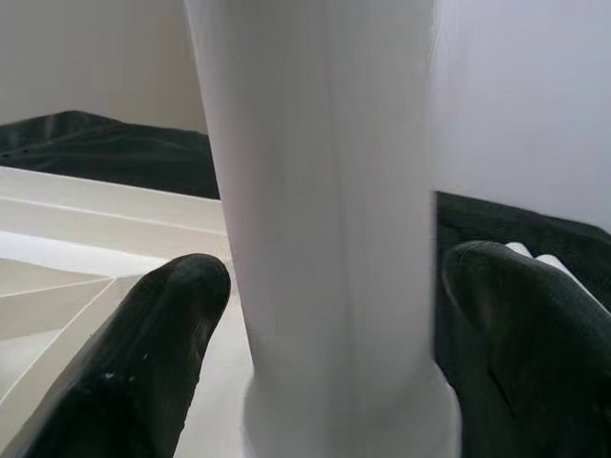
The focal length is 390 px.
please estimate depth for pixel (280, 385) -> Looks like 4 in.
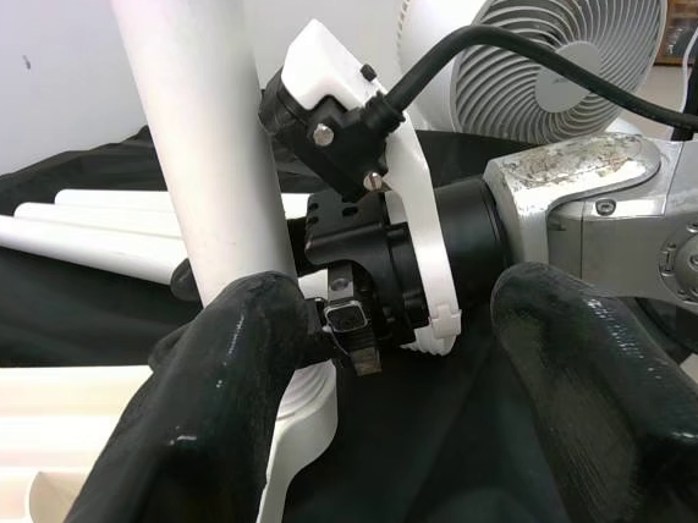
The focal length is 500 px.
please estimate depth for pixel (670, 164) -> Looks like 6 in.
